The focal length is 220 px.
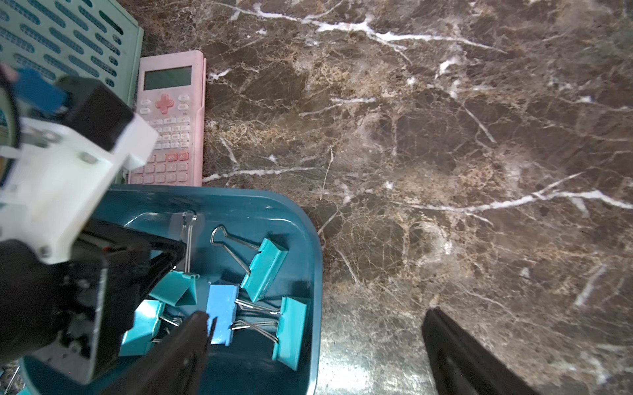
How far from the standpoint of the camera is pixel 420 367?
0.20 m

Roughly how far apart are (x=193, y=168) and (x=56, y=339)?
15.1 cm

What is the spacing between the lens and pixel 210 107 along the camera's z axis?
25.7 cm

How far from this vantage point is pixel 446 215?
0.21 metres

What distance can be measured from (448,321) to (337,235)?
0.465ft

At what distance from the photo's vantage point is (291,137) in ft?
0.79

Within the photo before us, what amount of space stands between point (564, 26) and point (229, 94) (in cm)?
35.2

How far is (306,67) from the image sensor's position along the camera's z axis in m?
0.25

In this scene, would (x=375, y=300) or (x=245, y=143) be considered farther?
(x=245, y=143)

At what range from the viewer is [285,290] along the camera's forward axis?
22.1 cm

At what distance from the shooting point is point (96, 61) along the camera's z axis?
9.06 inches

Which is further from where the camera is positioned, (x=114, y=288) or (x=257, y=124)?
(x=257, y=124)

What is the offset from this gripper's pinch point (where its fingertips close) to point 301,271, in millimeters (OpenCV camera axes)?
(-13, 18, 126)

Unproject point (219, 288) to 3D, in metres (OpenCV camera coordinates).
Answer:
(-0.090, 0.081, 0.212)

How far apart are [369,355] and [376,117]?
0.22 metres

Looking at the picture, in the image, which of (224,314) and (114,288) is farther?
(224,314)

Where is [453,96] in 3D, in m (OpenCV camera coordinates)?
(0.143, -0.096, 0.226)

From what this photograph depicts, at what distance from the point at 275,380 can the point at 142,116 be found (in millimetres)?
290

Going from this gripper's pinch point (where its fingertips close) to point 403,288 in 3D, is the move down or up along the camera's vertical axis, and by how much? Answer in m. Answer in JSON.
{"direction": "down", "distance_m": 0.030}

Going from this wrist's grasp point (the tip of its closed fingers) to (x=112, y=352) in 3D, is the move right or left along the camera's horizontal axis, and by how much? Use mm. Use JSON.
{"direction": "left", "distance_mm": 119}

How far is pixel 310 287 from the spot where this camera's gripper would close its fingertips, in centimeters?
12.5

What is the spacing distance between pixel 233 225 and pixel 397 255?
168mm

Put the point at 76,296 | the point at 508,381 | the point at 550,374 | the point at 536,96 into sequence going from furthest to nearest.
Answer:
the point at 536,96, the point at 550,374, the point at 76,296, the point at 508,381

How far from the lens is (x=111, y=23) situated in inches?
9.51

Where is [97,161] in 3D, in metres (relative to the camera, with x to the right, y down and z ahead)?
(-0.128, -0.020, 0.131)

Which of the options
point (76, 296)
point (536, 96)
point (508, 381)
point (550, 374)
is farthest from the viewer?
point (536, 96)

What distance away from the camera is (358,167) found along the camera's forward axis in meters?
0.23
